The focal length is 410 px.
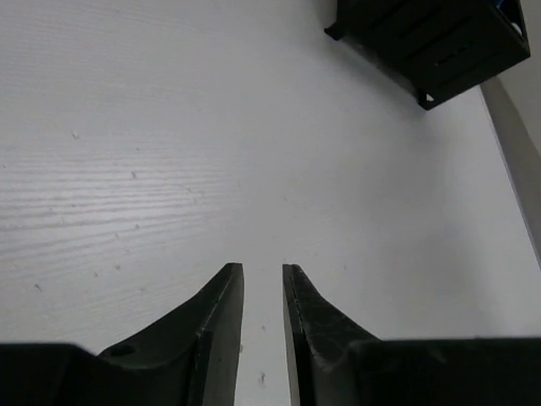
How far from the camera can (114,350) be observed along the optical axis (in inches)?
2.80

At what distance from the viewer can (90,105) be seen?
268 mm

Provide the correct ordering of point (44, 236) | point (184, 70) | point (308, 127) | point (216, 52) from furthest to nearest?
point (308, 127) > point (216, 52) > point (184, 70) > point (44, 236)

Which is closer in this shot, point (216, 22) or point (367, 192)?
point (216, 22)

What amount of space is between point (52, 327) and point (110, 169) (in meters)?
0.099

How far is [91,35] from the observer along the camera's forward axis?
0.283m

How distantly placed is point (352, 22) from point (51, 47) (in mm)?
298

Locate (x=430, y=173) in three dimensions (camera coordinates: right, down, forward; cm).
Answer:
(19.7, -3.5, 50.7)

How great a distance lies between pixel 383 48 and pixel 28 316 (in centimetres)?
42.3

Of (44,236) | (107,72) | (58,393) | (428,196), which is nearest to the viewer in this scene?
(58,393)

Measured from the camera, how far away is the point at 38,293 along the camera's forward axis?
217 millimetres

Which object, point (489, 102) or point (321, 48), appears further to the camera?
point (489, 102)

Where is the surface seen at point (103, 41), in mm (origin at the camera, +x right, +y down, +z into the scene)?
(-113, -109, 287)

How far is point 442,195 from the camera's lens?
1.673 ft

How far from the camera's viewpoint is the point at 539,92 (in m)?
0.685

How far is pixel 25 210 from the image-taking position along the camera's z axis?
226 millimetres

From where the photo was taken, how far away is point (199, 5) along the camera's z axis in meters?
0.352

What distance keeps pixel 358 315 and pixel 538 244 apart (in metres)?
0.521

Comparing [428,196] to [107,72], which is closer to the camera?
[107,72]

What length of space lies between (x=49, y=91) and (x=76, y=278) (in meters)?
0.115

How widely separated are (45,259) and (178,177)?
10.0 cm

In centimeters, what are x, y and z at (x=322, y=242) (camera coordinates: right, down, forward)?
(4.6, 3.5, 35.7)

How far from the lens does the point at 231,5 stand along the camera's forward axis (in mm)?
377
